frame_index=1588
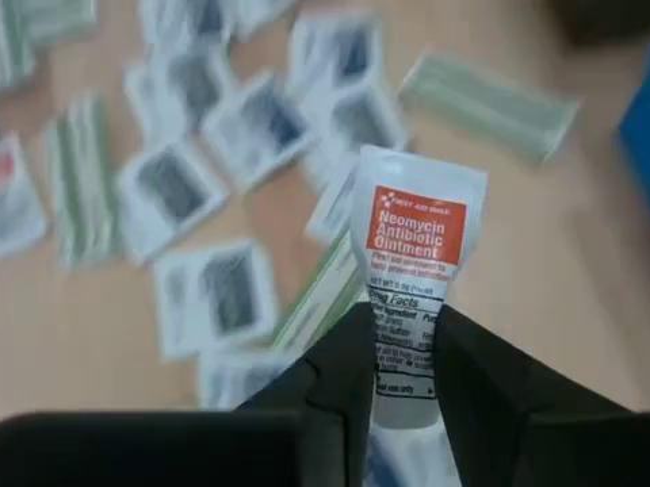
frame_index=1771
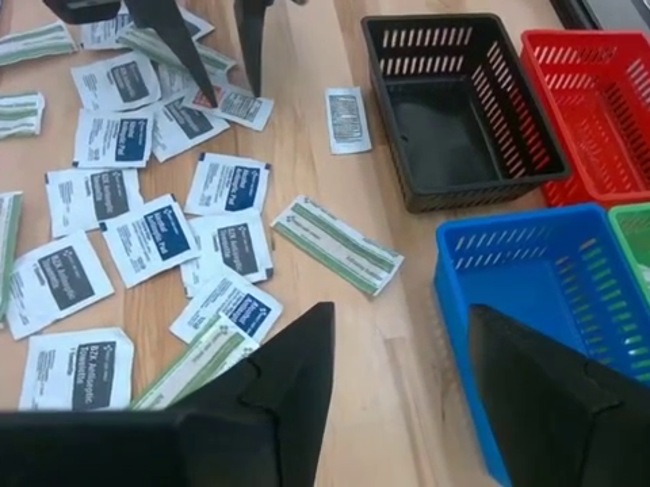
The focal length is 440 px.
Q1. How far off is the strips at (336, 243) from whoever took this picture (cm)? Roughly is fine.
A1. 30 cm

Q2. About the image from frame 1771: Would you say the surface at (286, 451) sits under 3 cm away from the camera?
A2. no

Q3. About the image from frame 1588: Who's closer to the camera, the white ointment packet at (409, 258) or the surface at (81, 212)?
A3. the white ointment packet at (409, 258)

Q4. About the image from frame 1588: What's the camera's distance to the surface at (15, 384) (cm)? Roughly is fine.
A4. 21 cm

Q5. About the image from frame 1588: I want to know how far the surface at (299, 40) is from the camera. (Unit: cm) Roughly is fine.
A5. 25 cm

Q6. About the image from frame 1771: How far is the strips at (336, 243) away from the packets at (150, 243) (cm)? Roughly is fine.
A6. 12 cm

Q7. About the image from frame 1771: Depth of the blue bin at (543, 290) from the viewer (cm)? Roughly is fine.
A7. 29 cm

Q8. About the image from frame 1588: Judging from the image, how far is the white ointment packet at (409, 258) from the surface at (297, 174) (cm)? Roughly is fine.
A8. 14 cm

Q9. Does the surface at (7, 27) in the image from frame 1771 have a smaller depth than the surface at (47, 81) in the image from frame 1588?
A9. no

